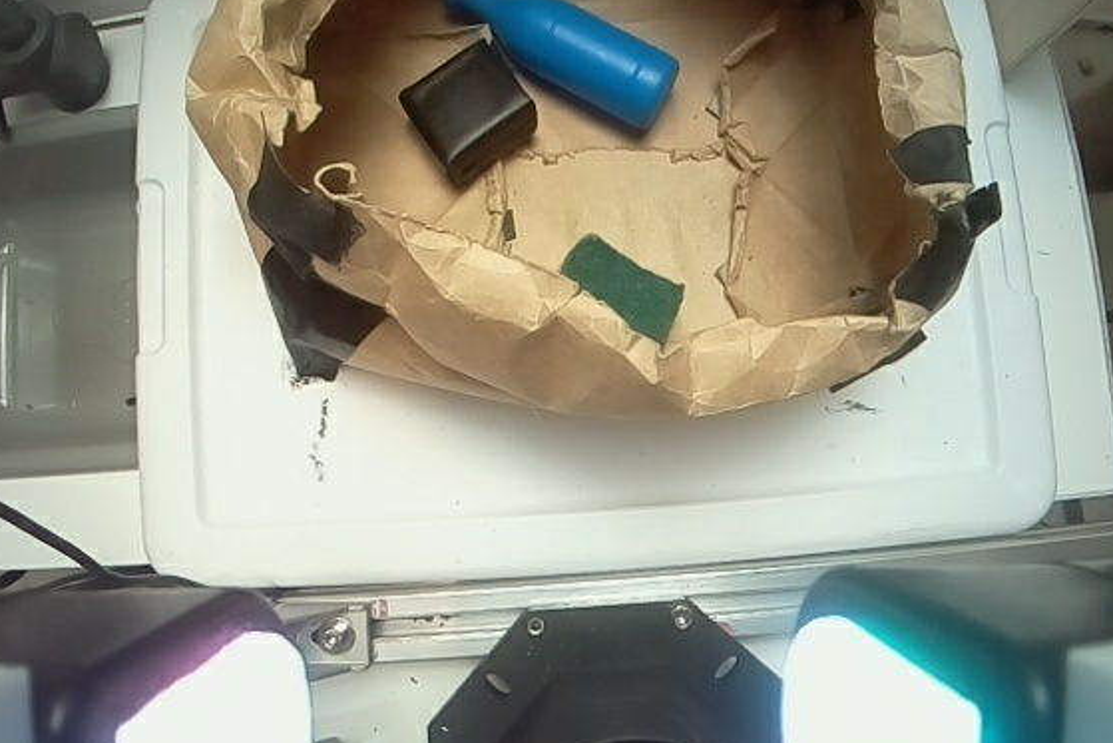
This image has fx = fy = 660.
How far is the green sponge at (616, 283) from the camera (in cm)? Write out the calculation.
Physical size ~ 5.3 cm
Edges: (566, 255), (675, 317)
Size in pixels = sqrt((675 - 566)**2 + (317 - 255)**2) = 125 px
Distance = focal length * physical size / size in pixels = 660 * 5.3 / 125 = 28.0 cm
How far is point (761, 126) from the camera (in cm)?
30.0
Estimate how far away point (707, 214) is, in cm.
30.1
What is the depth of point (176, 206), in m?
0.305
